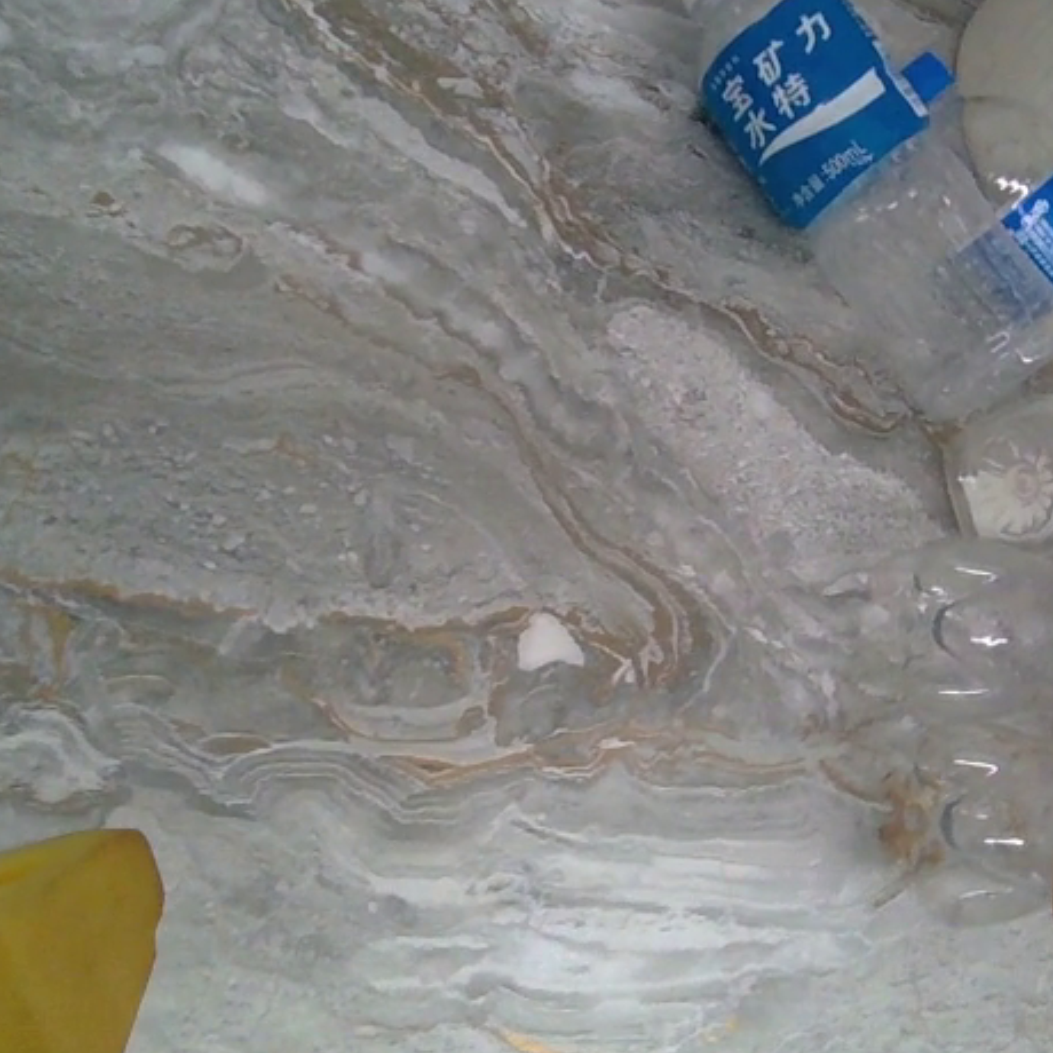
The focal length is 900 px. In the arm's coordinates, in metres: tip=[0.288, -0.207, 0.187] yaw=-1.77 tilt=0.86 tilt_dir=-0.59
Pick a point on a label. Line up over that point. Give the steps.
Label: at (804, 97)
Spot straight below the gripper: (348, 857)
Offset right in the image ≈ 0.125 m
Offset up in the image ≈ 0.254 m
Image right, in the arm's axes = (cos(yaw), sin(yaw)) = (cos(-1.77), sin(-1.77)) = (-0.198, -0.980)
Image up, in the arm's axes = (-sin(yaw), cos(yaw)) = (0.980, -0.198)
Move = offset right · image right + offset up · image up = 0.125 · (-0.198, -0.980) + 0.254 · (0.980, -0.198) = (0.224, -0.173) m
New position = tip + move = (0.288, -0.207) + (0.224, -0.173) = (0.512, -0.380) m
Length of the move = √(0.224² + (-0.173)²) = 0.283 m
Lined up already (within 0.02 m)? 0.283 ≥ 0.02, so no
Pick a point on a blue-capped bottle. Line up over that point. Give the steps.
Blue-capped bottle: at (962, 262)
Spot straight below the gripper: (348, 857)
Offset right in the image ≈ 0.201 m
Offset up in the image ≈ 0.213 m
Image right, in the arm's axes = (cos(yaw), sin(yaw)) = (cos(-1.77), sin(-1.77)) = (-0.198, -0.980)
Image up, in the arm's axes = (-sin(yaw), cos(yaw)) = (0.980, -0.198)
Move = offset right · image right + offset up · image up = 0.201 · (-0.198, -0.980) + 0.213 · (0.980, -0.198) = (0.169, -0.239) m
New position = tip + move = (0.288, -0.207) + (0.169, -0.239) = (0.457, -0.446) m
Length of the move = √(0.169² + (-0.239)²) = 0.293 m
Lined up already (within 0.02 m)? 0.293 ≥ 0.02, so no
